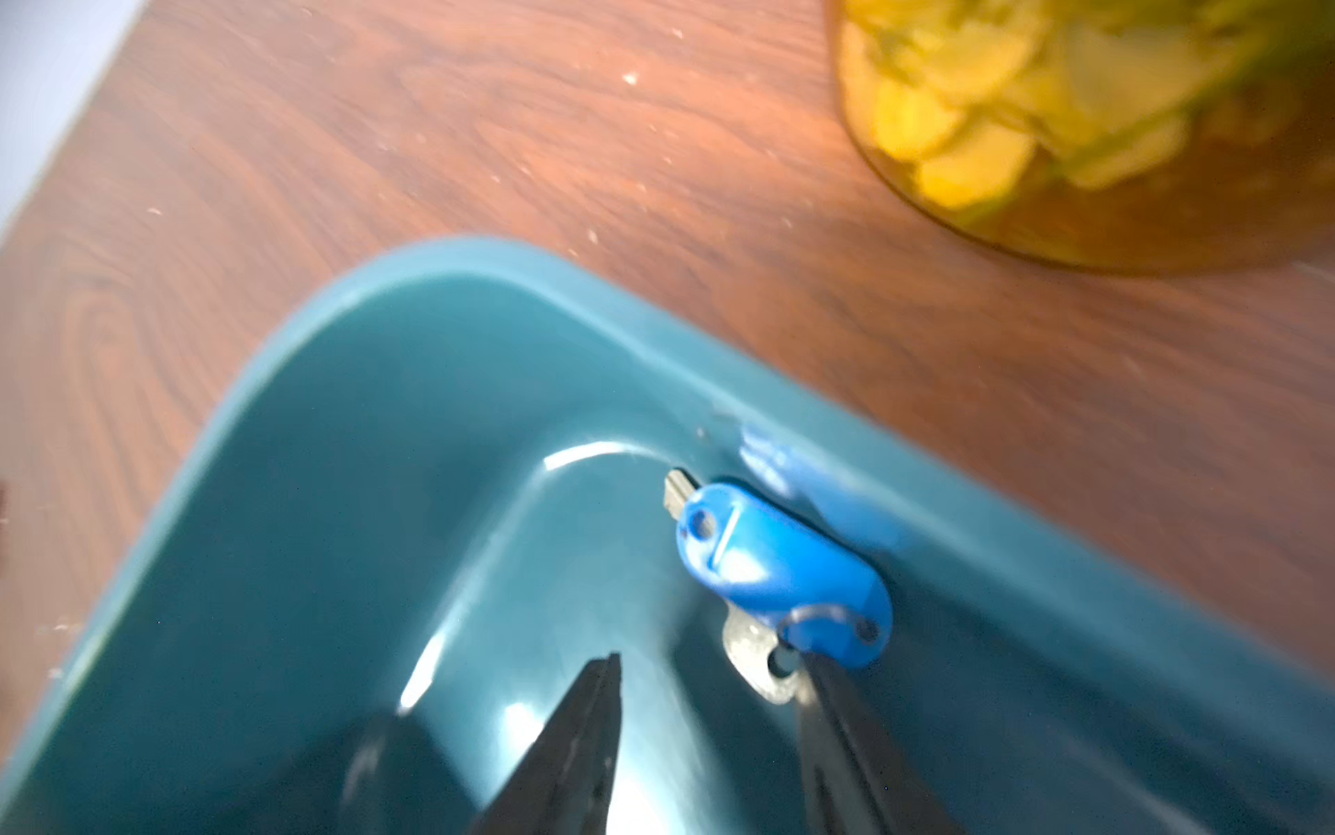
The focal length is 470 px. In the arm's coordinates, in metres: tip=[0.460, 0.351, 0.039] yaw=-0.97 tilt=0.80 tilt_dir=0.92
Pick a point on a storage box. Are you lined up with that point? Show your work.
Storage box: pixel (434, 254)
Where the gripper would land if it went straight down: (704, 671)
Error right in the image ≈ -0.027 m
Error up in the image ≈ 0.066 m
Image right, in the arm's axes = (cos(yaw), sin(yaw)) = (cos(-0.97), sin(-0.97)) = (0.565, -0.825)
Image up, in the arm's axes = (-sin(yaw), cos(yaw)) = (0.825, 0.565)
Move = error right × image right + error up × image up = -0.027 × (0.565, -0.825) + 0.066 × (0.825, 0.565) = (0.039, 0.060) m
New position = tip + move = (0.460, 0.351) + (0.039, 0.060) = (0.499, 0.411) m
Length of the move = √(0.039² + 0.060²) = 0.072 m
Lined up (within 0.02 m)? 0.072 ≥ 0.02, so no
